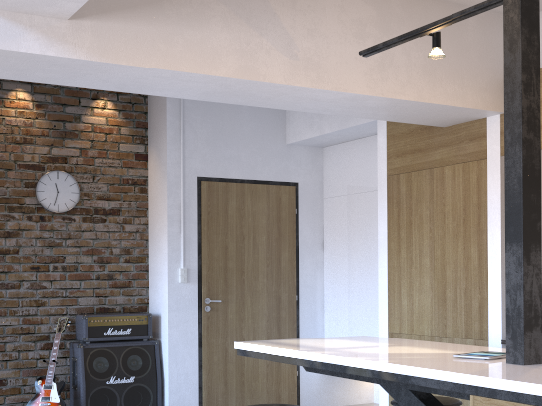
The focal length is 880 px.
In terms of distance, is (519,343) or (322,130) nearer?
(519,343)

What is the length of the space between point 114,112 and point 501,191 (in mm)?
3892

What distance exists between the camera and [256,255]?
800 centimetres

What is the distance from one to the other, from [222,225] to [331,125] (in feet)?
4.33

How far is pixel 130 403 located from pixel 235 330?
43.1 inches

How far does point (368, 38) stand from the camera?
495cm

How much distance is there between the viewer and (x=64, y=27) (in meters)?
4.17

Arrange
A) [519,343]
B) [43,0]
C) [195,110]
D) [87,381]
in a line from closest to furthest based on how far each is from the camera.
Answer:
[519,343]
[43,0]
[87,381]
[195,110]

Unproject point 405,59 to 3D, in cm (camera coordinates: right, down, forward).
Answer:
(77, -82, 505)

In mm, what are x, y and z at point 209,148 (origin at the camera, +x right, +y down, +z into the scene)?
(-532, -474, 7890)

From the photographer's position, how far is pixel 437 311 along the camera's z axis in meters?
5.91

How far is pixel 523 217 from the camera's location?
128 inches

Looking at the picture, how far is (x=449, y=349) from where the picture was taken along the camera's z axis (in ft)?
12.9

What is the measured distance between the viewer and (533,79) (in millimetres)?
3319

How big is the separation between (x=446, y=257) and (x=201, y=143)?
2.82 m

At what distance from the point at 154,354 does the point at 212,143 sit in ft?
6.27

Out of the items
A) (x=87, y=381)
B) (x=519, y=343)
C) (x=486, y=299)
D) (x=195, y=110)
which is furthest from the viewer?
(x=195, y=110)

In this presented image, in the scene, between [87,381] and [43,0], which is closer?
[43,0]

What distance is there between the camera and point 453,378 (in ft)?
9.88

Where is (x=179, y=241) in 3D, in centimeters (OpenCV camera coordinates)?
(-78, 34, 769)

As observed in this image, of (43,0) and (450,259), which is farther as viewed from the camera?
(450,259)

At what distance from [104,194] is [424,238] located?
3119mm

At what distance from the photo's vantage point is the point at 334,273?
816 cm
